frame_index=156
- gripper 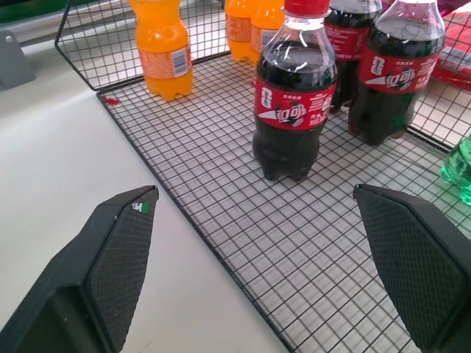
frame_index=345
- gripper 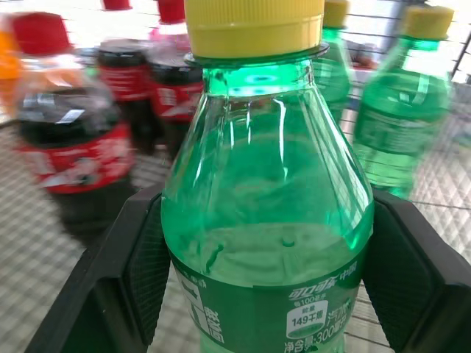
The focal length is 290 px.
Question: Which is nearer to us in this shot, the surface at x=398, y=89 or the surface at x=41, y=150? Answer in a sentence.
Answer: Comparing the surface at x=398, y=89 and the surface at x=41, y=150, the smaller distance from the camera belongs to the surface at x=41, y=150.

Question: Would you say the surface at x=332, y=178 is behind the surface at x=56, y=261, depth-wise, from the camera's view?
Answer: No

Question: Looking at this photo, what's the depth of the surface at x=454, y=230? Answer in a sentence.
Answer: The estimated depth of the surface at x=454, y=230 from the camera is 257 mm.

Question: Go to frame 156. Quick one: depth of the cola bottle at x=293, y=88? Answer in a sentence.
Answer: Measured from the camera, the cola bottle at x=293, y=88 is 211 mm away.

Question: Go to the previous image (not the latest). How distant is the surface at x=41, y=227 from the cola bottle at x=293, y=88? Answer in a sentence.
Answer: The real-world distance between the cola bottle at x=293, y=88 and the surface at x=41, y=227 is approximately 239 mm.

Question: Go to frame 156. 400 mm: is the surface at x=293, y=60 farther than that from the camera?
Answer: No

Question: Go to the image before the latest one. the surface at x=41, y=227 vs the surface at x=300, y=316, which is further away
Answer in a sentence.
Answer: Of the surface at x=41, y=227 and the surface at x=300, y=316, the more distant from the viewpoint is the surface at x=41, y=227.

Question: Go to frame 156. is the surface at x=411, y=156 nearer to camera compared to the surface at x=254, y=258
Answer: No

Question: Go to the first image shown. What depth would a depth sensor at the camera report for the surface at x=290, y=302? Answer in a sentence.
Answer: The camera sees the surface at x=290, y=302 at a depth of 204 mm.

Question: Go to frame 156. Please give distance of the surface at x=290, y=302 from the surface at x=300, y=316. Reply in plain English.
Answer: Straight-line distance, the surface at x=290, y=302 to the surface at x=300, y=316: 11 mm.

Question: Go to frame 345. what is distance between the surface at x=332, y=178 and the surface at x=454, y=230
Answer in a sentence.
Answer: The estimated distance from the surface at x=454, y=230 to the surface at x=332, y=178 is 263 mm.

